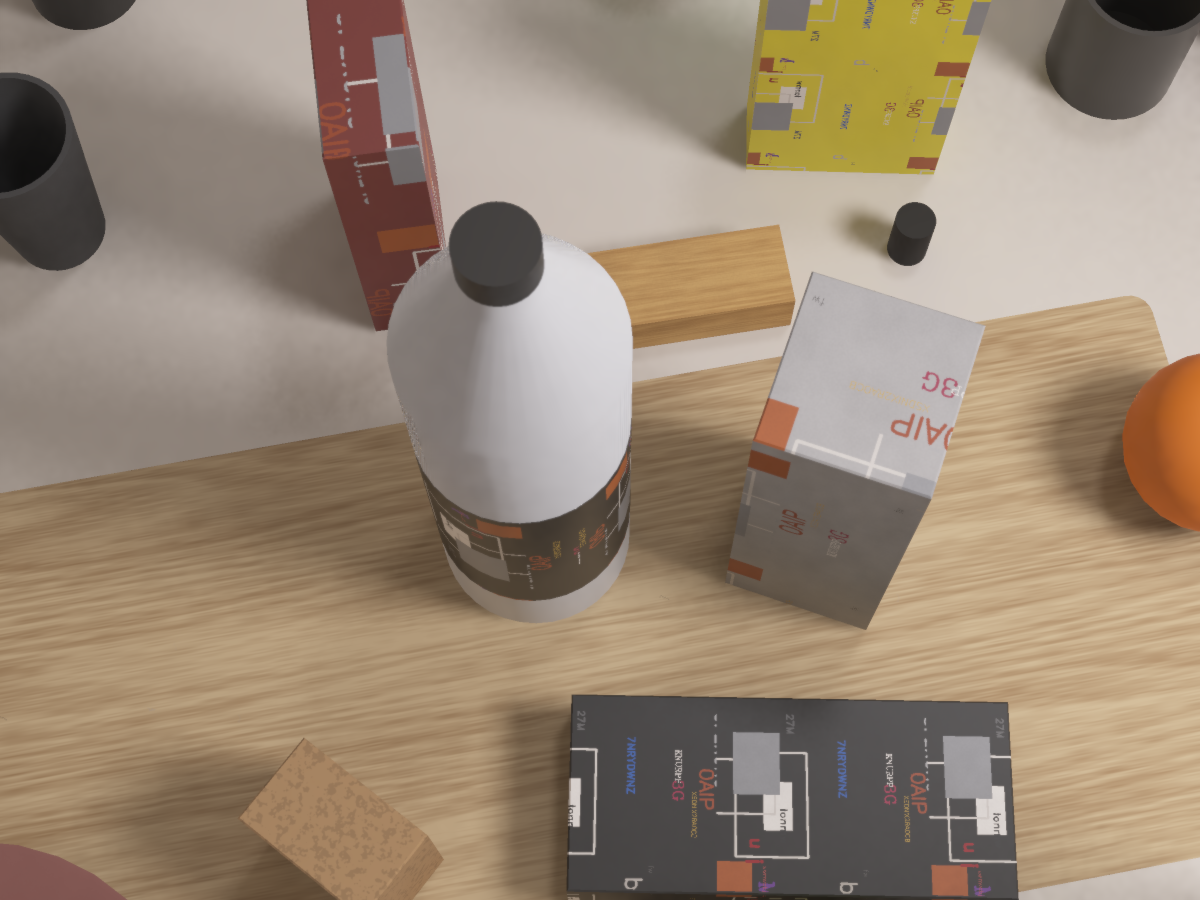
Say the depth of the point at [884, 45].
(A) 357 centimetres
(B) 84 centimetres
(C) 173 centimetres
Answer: B
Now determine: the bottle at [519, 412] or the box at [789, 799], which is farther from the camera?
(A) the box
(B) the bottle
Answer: A
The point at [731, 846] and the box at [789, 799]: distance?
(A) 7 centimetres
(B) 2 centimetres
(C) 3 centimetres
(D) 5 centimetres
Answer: C
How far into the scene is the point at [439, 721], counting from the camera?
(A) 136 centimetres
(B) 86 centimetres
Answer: B
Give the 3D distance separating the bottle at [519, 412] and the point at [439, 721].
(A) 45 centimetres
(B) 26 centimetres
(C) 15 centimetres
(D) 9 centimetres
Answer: B
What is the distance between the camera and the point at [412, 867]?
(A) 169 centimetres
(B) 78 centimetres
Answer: B
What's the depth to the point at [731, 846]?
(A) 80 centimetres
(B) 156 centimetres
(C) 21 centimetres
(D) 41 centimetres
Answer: A
